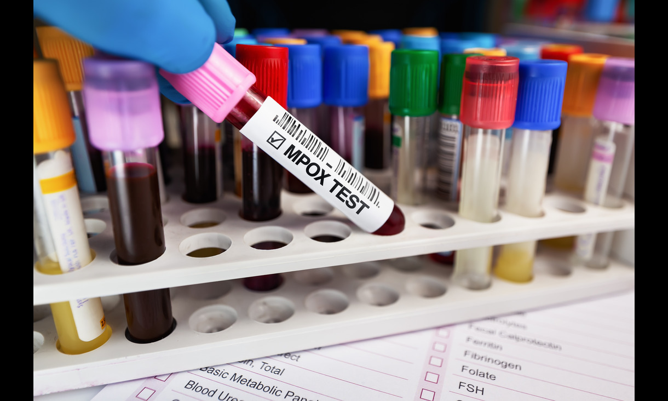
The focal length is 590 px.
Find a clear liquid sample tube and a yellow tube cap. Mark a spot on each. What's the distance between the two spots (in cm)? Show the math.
Clear liquid sample tube: at (61, 212), depth ≈ 15.3 cm
Yellow tube cap: at (50, 109), depth ≈ 14.5 cm
Gap across the image ≈ 2.5 cm
Depth gap = 15.3 - 14.5 = 0.8 cm
Total distance = √(gap across the image² + depth gap²) = √(2.5² + 0.8²) = 2.6 cm
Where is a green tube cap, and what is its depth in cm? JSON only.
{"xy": [413, 82], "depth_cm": 18.8}
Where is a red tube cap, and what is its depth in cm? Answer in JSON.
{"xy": [489, 91], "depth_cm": 17.6}
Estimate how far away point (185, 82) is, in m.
0.153
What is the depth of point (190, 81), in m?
0.153
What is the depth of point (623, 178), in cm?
21.9
